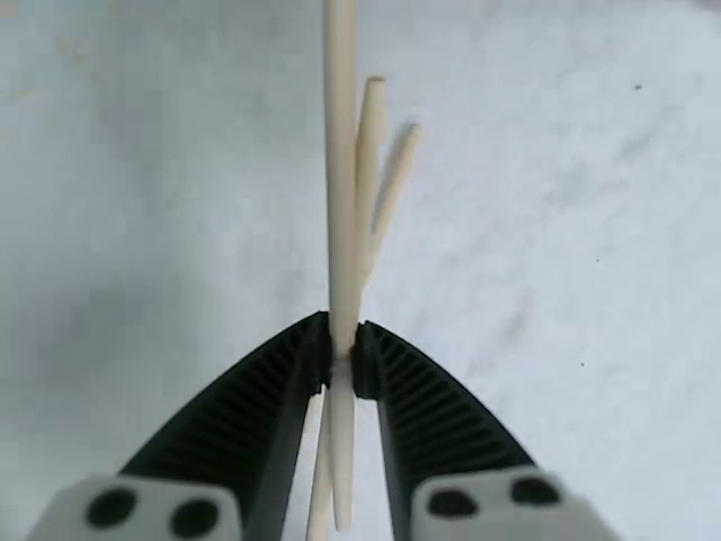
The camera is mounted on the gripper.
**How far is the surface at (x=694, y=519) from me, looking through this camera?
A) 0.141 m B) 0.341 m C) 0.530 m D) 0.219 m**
D

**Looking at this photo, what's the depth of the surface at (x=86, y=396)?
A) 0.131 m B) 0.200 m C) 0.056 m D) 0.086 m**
B

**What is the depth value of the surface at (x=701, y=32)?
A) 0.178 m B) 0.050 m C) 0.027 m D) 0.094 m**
A

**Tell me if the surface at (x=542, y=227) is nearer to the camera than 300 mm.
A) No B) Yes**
B

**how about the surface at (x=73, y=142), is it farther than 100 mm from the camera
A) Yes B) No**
A

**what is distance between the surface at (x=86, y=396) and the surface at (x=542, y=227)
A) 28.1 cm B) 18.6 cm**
B

